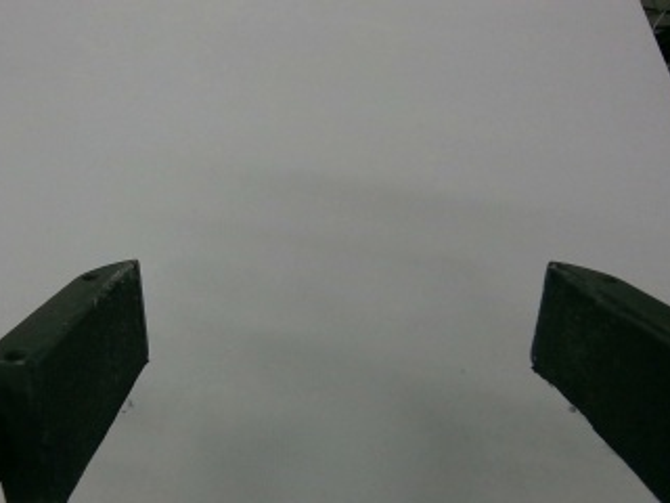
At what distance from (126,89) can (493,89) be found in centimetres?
16.2

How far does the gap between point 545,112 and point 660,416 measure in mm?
159

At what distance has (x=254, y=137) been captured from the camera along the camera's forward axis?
0.180 meters

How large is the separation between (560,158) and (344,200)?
8.8 cm

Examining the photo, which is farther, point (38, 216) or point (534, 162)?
point (534, 162)

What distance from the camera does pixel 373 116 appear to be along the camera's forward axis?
19.1cm

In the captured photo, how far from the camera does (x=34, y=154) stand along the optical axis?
0.167 m

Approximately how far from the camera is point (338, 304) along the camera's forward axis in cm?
14.0

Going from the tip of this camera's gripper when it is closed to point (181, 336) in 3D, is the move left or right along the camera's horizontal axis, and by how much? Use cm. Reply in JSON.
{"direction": "left", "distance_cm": 4.5}

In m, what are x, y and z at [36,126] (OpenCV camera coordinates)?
(-0.122, -0.051, 0.176)

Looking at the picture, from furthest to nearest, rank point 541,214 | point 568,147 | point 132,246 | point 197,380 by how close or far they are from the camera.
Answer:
1. point 568,147
2. point 541,214
3. point 132,246
4. point 197,380

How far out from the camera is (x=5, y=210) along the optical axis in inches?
5.92

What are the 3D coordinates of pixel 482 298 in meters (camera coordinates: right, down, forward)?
(0.045, 0.015, 0.145)

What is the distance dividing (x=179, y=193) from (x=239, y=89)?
0.210 feet

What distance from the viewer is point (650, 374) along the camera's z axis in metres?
0.072

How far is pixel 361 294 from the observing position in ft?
0.467

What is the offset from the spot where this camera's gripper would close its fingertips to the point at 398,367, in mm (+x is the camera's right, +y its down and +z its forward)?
(18, 26, 17)

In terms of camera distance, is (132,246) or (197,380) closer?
(197,380)

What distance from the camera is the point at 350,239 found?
154 millimetres

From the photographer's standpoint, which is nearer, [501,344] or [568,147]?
[501,344]

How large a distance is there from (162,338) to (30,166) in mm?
93

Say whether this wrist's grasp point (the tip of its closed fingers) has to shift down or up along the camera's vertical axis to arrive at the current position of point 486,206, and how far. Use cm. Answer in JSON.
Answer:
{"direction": "up", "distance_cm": 2.3}

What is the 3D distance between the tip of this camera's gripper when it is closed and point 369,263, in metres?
0.038

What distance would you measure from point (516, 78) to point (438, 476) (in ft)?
0.575

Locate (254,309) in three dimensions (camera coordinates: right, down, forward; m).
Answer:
(-0.025, 0.017, 0.136)

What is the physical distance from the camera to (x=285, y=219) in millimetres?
157

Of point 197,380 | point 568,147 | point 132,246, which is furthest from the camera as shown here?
point 568,147
